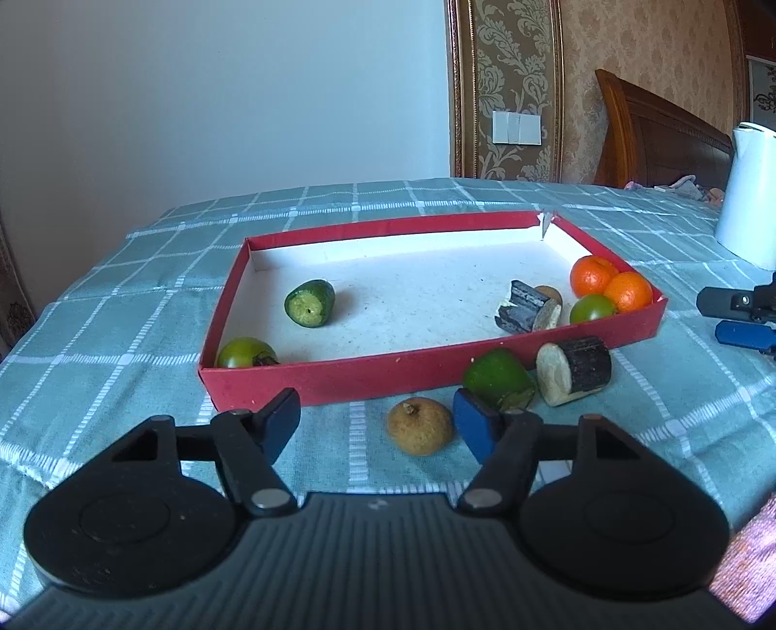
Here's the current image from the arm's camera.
(1) Looking at the dark green fruit at 308,305, how wide is it? Use a full sentence.
Solution: The true width of the dark green fruit at 308,305 is 1.4 in.
(2) I'd like the distance from the camera to the brown kiwi-like fruit at 418,423. Use a full sentence.
Solution: The distance from the camera to the brown kiwi-like fruit at 418,423 is 6.1 in.
(3) How much is the distance from the green round fruit at 494,377 to the brown kiwi-like fruit at 418,423? Use a full sentence.
Solution: The real-world distance between the green round fruit at 494,377 and the brown kiwi-like fruit at 418,423 is approximately 1.7 in.
(4) Which lies at the greater depth: the red-walled box at 421,287 or the green round fruit at 494,377? Use a full sentence.
Solution: Between the red-walled box at 421,287 and the green round fruit at 494,377, the one lying at greater depth is the red-walled box.
